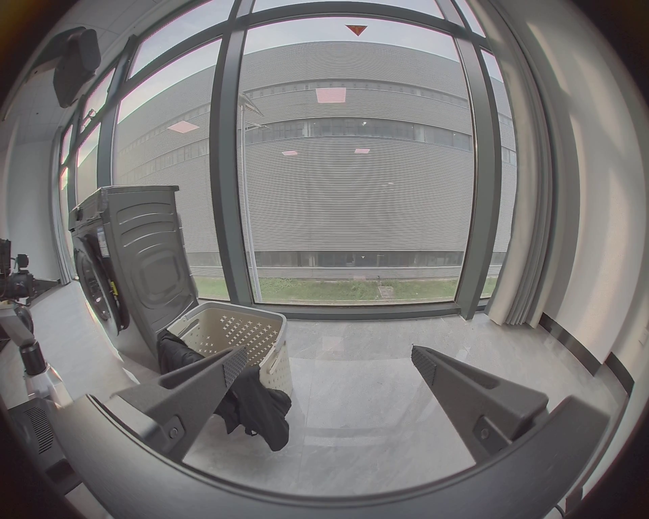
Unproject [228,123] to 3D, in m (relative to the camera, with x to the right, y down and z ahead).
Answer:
(-0.512, -0.719, 0.715)

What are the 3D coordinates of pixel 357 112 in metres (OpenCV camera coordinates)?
(0.166, -0.764, 0.742)

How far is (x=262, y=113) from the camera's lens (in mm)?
757

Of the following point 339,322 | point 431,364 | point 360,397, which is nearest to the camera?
point 431,364

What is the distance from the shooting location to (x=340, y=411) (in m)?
0.51

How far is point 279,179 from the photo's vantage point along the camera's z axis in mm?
880

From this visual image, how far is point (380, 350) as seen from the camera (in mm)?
795

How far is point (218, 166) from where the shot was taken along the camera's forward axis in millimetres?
719

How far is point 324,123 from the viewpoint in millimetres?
772

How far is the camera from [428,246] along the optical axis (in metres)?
0.96

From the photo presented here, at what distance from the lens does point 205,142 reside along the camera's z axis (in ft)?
2.64

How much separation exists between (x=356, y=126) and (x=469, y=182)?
73.8 centimetres

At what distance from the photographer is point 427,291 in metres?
1.05

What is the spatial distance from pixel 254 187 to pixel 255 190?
2.0 cm

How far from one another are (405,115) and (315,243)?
34.50 inches

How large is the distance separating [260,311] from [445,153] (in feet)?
3.95

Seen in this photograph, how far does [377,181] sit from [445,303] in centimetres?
92.5

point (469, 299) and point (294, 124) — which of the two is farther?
point (469, 299)

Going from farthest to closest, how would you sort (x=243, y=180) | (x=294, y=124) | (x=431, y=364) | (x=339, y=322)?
(x=339, y=322), (x=243, y=180), (x=294, y=124), (x=431, y=364)

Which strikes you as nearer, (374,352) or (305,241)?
(374,352)

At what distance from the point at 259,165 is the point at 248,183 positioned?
0.12m

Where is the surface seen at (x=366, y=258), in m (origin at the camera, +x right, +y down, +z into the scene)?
(0.239, -0.002, 1.001)
